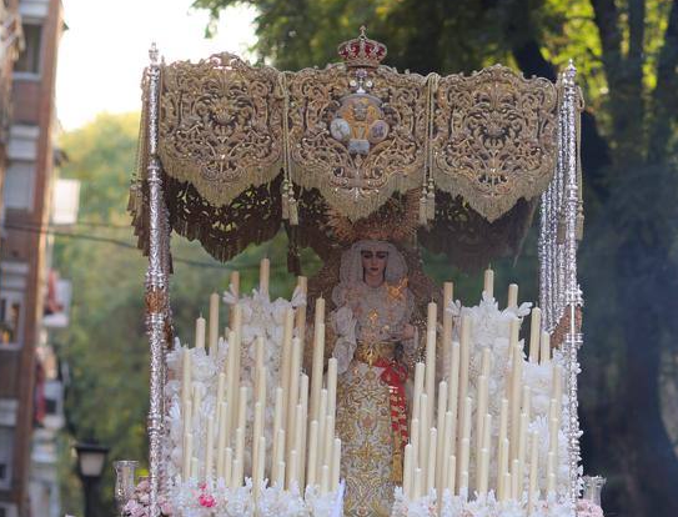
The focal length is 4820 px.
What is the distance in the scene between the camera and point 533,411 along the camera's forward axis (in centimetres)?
2981

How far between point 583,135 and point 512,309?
21218 millimetres

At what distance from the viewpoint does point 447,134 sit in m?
30.0

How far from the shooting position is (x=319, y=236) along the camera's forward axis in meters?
33.1

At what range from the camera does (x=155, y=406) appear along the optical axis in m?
29.5

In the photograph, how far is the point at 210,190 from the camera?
96.9 feet

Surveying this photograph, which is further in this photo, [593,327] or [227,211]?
[593,327]

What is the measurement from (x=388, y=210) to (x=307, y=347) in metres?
1.08

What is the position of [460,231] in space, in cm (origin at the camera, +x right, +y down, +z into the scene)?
(84, -19, 3357)

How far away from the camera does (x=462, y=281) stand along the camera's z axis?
2050 inches

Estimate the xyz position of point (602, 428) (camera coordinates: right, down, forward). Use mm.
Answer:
(3056, 1977, 55911)

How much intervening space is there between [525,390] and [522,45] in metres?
21.9

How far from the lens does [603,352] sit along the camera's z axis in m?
55.2

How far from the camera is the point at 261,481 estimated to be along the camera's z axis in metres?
28.8

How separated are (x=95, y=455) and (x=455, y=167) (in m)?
25.6

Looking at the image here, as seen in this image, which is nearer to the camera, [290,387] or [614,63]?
[290,387]

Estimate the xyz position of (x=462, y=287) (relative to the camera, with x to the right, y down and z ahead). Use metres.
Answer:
(1.33, 0.32, 51.76)

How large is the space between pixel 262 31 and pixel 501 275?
4.45 meters

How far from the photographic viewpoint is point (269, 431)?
3002cm

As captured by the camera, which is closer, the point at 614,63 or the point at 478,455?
the point at 478,455

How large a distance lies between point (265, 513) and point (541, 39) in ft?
83.5
